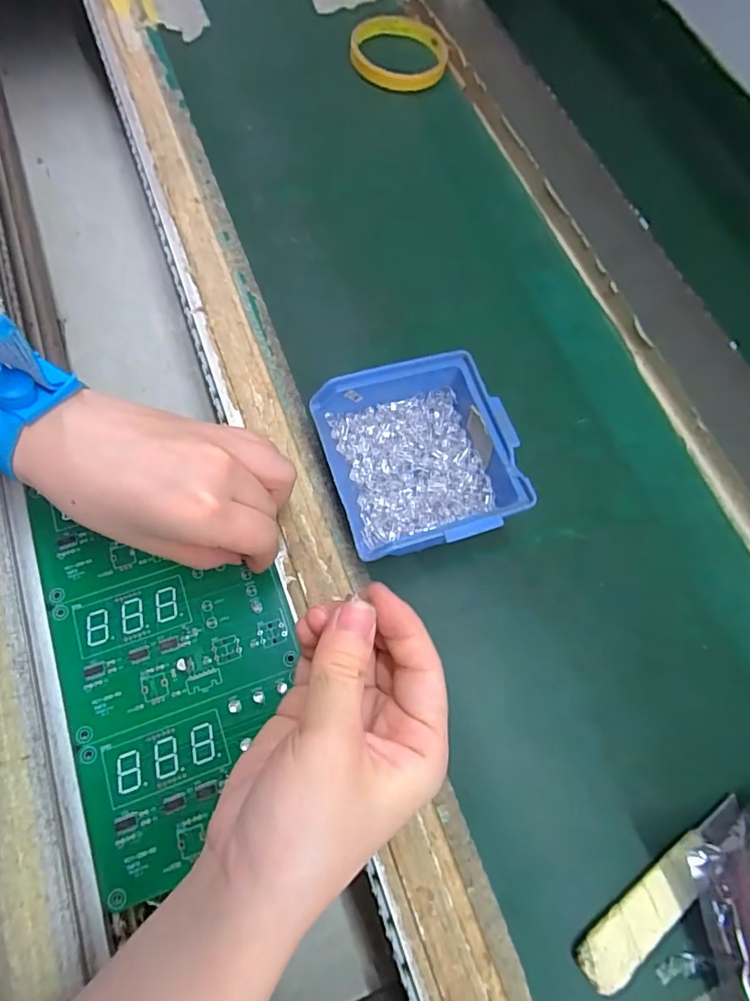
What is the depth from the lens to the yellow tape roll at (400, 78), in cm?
45.1
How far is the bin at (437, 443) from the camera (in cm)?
29.1
